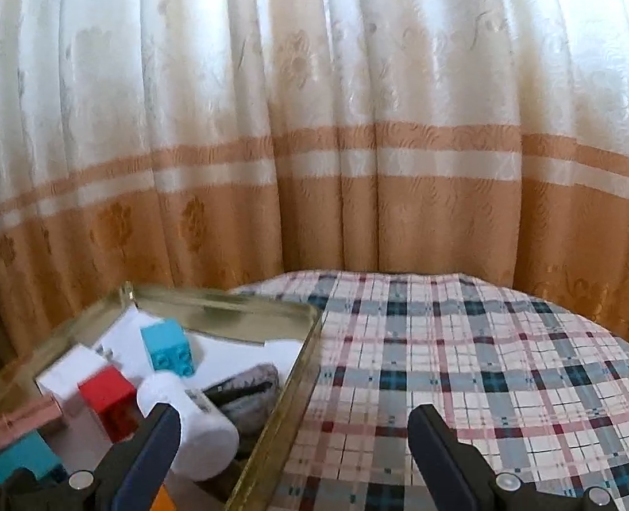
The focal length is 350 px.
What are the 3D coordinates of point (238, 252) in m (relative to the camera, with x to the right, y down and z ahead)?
(-0.120, -0.007, 0.555)

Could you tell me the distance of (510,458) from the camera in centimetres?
16.7

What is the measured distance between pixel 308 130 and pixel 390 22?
183mm

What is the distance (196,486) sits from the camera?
155 millimetres

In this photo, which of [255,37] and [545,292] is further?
[545,292]

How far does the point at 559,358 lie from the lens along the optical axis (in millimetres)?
246

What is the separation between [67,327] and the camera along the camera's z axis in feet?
0.77

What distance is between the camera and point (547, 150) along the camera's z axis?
0.38 meters

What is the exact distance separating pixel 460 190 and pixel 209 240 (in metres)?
0.37

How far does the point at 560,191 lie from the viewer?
1.257 feet

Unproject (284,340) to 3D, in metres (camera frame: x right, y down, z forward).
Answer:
(-0.024, 0.069, 0.283)

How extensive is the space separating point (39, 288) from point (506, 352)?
0.93 metres

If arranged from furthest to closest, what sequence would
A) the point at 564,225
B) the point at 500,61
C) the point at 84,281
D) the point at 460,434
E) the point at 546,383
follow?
1. the point at 84,281
2. the point at 564,225
3. the point at 500,61
4. the point at 546,383
5. the point at 460,434

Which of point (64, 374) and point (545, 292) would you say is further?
point (545, 292)

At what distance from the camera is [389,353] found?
28.4 cm

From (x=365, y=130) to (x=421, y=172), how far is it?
0.284 ft

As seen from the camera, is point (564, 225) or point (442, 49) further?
point (564, 225)

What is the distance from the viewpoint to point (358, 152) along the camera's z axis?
1.420ft

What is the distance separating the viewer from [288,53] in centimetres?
41.7

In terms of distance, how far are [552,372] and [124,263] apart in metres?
0.66

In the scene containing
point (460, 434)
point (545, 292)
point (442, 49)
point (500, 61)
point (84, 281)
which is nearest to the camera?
point (460, 434)

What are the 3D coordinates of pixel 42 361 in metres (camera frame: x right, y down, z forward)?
(-0.210, 0.073, 0.205)

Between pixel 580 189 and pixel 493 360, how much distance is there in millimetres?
379
